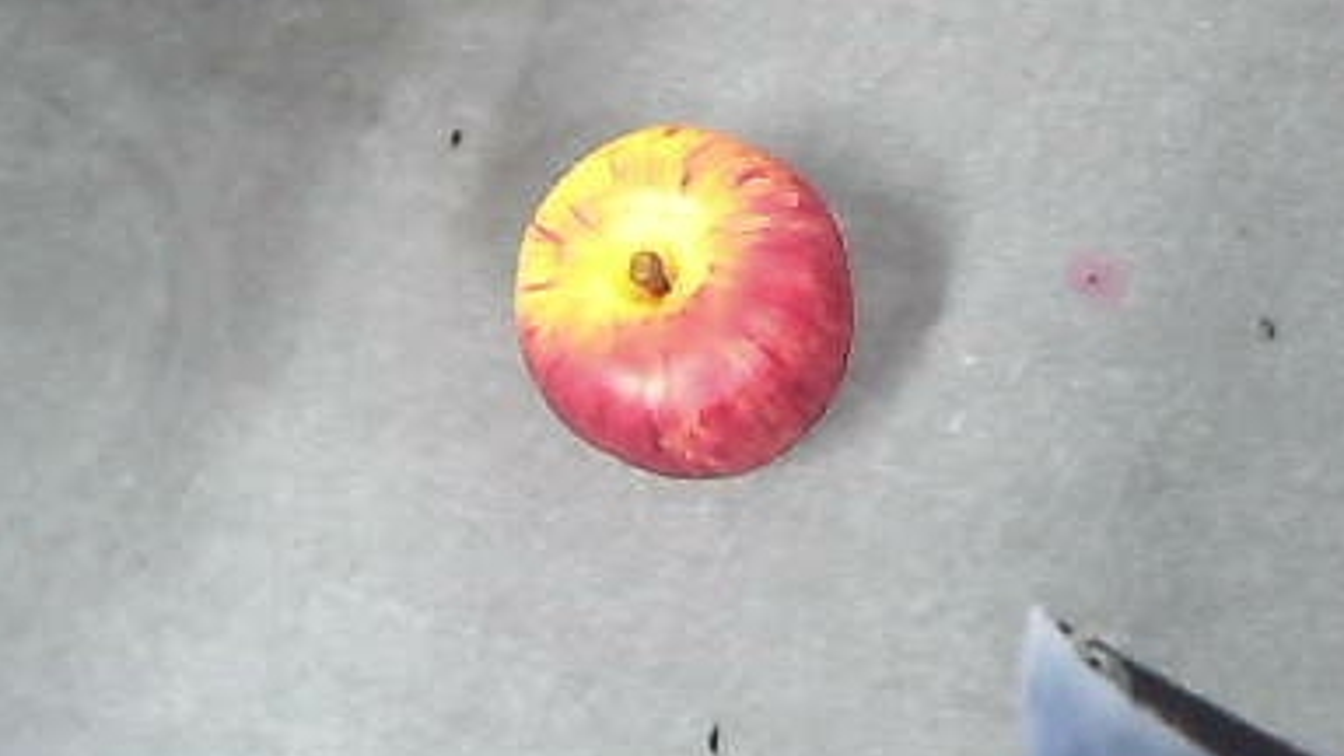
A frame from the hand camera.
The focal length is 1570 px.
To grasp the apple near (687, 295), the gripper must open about 7 centimetres.
